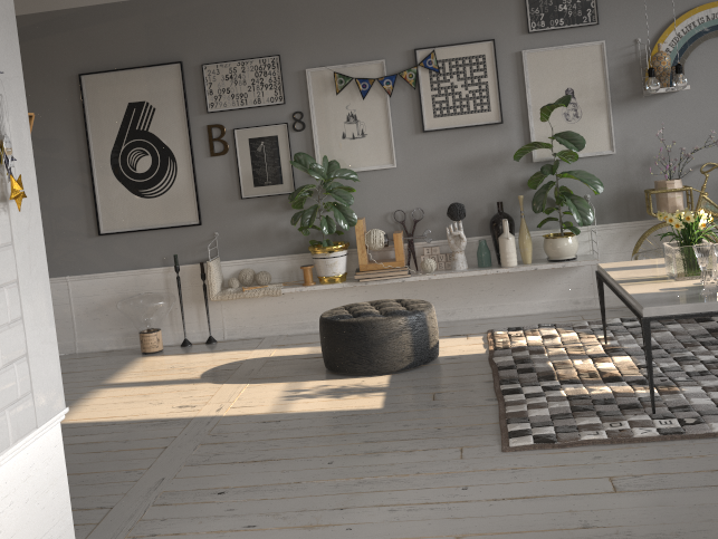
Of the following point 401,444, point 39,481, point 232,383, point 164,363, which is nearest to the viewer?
point 39,481

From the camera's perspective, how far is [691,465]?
13.0 feet

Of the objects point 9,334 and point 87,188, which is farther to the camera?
point 87,188

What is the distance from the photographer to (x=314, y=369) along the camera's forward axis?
6217mm

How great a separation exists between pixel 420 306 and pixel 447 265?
1150 mm

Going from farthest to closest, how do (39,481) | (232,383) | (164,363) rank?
1. (164,363)
2. (232,383)
3. (39,481)

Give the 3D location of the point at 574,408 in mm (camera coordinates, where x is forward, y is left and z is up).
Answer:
(4756, -1013, -653)

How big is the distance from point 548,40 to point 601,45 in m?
0.36

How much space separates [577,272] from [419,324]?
179 cm

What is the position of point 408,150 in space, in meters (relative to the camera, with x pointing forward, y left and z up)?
(7.19, -0.36, 0.87)

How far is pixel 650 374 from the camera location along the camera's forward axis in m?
4.54

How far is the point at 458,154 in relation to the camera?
7.16 meters

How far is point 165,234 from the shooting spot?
745 cm

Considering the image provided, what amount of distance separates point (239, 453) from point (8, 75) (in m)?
2.22

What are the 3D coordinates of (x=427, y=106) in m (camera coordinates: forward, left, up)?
(7.11, -0.49, 1.18)

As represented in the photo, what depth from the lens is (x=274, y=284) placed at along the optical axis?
737 centimetres

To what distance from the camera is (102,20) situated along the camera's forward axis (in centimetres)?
726

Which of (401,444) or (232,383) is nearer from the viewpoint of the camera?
(401,444)

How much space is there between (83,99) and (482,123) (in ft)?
9.83

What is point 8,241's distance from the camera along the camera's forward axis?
3.08 metres

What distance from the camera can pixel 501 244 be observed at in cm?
694

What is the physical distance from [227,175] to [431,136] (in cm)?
155

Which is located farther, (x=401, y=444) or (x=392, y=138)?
(x=392, y=138)
